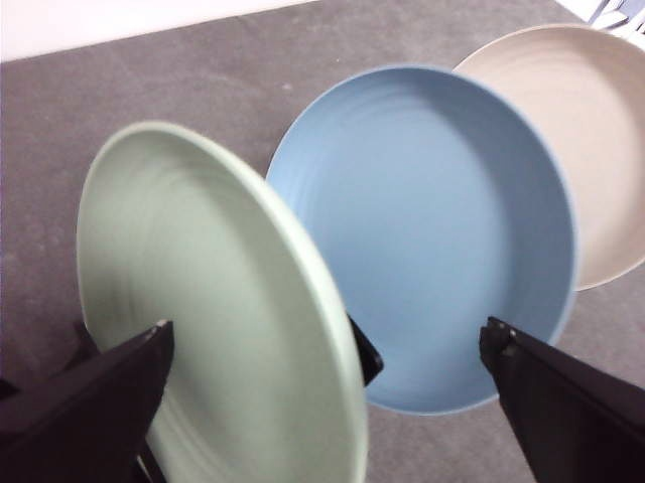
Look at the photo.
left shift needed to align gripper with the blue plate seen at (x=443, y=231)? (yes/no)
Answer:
No
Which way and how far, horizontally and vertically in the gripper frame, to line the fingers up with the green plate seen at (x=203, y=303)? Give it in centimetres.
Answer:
5.9 cm to the left / 2.9 cm down
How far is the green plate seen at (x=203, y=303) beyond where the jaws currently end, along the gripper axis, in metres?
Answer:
About 0.074 m
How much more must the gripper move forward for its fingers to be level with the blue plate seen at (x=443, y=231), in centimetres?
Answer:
About 13.8 cm
